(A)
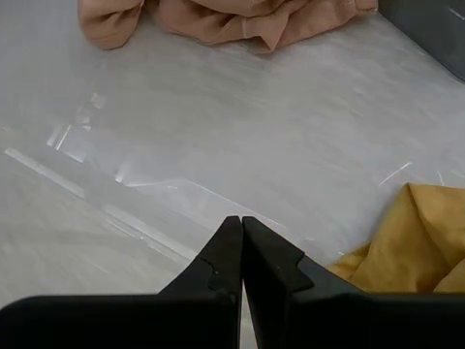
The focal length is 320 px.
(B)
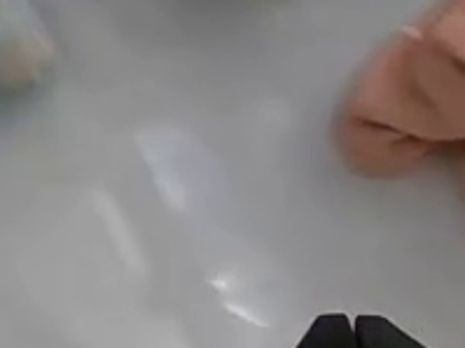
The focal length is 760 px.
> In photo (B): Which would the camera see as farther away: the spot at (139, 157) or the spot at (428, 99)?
the spot at (139, 157)
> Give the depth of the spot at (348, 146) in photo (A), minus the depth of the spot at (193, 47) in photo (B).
-0.315 m
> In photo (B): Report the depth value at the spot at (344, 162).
0.453 m
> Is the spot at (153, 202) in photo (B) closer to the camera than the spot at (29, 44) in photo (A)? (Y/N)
N
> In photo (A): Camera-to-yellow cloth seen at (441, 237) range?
0.189 m
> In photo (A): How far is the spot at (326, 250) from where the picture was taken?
0.233 m
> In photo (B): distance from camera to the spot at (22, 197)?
0.529 m
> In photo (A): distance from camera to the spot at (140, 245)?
0.268 m
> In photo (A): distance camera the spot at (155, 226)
0.269 m
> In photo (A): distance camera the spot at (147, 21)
0.327 m
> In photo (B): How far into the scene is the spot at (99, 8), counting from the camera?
0.628 m
